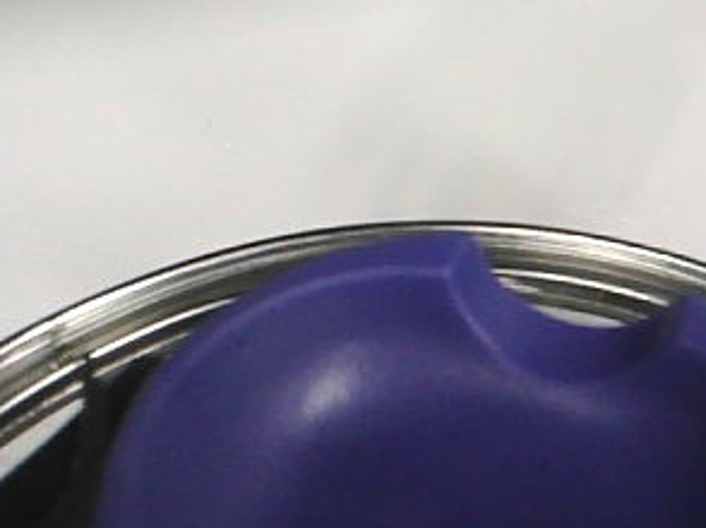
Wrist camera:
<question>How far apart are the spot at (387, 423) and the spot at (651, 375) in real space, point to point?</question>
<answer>About 2.4 centimetres</answer>
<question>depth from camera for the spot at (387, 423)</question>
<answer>About 11.0 centimetres</answer>
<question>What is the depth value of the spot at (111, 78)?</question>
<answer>About 38.2 centimetres</answer>
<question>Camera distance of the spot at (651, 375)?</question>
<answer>About 10.8 centimetres</answer>
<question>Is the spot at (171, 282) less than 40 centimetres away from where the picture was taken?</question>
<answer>Yes</answer>
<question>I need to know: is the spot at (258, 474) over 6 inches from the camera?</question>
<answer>No</answer>
